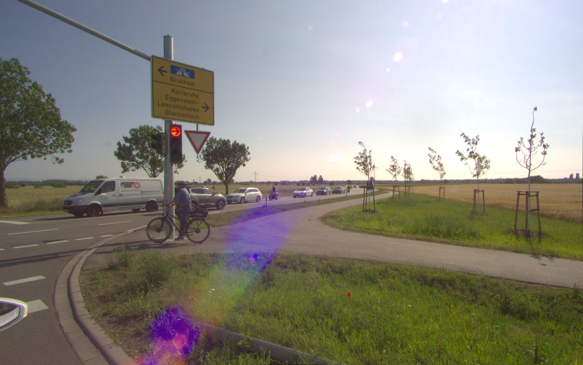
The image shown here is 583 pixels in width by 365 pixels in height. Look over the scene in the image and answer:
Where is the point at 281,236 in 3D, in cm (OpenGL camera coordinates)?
(-38, -166, -1059)

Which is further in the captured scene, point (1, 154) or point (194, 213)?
point (1, 154)

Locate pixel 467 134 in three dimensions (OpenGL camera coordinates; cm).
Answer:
(1306, 380, -2222)

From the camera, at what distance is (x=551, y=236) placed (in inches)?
455

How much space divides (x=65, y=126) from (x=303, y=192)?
2819 cm

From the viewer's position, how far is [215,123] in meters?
9.94

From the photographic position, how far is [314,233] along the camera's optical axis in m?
11.3

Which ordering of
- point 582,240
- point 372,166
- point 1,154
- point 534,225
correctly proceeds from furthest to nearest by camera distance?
point 1,154
point 372,166
point 534,225
point 582,240

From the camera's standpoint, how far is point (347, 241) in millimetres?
9898

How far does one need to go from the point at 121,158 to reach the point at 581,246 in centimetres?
4036

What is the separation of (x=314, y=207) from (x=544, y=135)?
15713 millimetres

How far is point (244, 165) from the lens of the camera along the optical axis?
4912 cm

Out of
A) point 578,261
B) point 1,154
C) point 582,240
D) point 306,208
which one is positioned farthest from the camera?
point 1,154

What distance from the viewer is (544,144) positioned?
1191 cm

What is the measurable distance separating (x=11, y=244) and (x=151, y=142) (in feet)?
98.3

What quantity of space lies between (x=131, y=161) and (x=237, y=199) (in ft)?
55.5

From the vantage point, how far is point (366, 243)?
9609 mm

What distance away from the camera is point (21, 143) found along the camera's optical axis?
25.3 meters

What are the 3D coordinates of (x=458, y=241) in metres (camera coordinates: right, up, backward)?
(5.60, -1.71, -9.99)

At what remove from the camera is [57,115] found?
29.1 m

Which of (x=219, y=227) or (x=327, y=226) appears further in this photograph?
(x=327, y=226)

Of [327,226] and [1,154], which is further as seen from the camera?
[1,154]

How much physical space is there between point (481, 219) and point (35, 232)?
861 inches
